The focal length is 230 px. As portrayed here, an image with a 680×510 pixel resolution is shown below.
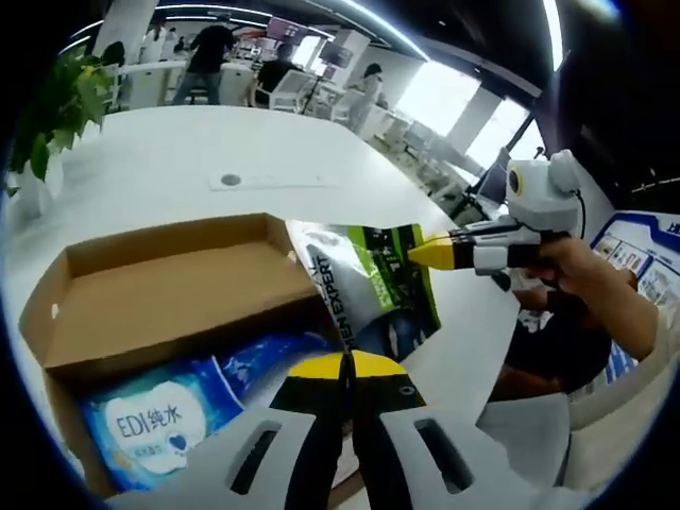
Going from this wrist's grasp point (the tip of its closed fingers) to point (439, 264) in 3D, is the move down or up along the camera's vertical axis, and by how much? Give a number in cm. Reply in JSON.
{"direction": "up", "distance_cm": 4.1}

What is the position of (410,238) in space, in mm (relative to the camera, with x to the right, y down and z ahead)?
(63, -15, 219)

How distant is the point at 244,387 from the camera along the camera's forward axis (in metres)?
0.143

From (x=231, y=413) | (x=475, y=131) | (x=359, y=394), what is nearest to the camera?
(x=359, y=394)

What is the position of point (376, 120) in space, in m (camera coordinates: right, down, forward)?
(0.554, -2.576, 3.804)

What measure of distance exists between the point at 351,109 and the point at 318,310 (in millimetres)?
3408

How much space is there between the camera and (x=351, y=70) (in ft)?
14.514

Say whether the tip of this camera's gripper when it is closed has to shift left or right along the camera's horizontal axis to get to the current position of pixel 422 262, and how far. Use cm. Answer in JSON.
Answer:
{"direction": "right", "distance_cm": 7.4}

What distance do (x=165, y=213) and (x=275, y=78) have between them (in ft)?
8.143

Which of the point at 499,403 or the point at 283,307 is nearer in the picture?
the point at 283,307

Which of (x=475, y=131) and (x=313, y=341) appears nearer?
(x=313, y=341)

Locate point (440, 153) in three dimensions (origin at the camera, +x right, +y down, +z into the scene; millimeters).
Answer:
(1903, -2059, 4041)

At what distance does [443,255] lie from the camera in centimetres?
19.2

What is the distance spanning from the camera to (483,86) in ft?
10.468

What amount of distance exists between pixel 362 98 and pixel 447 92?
105.35 inches

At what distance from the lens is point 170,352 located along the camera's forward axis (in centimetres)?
11.3

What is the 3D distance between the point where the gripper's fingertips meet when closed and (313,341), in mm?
90

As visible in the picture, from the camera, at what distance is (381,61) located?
4.383 metres

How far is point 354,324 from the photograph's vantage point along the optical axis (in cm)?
14.4

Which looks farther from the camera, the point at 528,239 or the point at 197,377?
the point at 528,239

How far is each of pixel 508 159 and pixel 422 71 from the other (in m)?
5.325

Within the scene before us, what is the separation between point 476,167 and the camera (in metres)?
3.825

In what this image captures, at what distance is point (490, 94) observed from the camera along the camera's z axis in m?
3.165

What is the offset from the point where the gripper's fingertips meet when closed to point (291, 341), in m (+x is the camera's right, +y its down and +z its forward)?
(-0.048, 0.028, 0.062)

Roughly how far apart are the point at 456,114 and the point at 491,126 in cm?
84.7

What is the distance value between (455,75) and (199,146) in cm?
566.6

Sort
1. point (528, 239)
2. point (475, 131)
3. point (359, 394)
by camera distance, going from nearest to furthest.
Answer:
1. point (359, 394)
2. point (528, 239)
3. point (475, 131)
